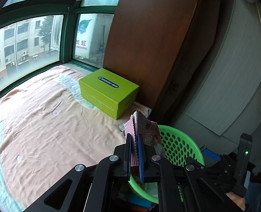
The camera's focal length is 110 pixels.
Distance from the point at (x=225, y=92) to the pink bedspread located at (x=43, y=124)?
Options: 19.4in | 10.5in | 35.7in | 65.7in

35.7in

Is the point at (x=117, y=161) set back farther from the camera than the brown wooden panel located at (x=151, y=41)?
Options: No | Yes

No

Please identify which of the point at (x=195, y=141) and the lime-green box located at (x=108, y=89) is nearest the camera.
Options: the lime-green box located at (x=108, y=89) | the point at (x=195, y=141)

the lime-green box located at (x=108, y=89)

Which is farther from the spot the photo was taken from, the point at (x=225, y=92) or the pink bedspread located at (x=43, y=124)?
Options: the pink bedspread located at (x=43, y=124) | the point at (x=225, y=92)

the point at (x=225, y=92)

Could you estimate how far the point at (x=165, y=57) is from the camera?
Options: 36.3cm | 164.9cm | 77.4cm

36.3cm

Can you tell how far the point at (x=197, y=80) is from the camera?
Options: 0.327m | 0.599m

0.599m

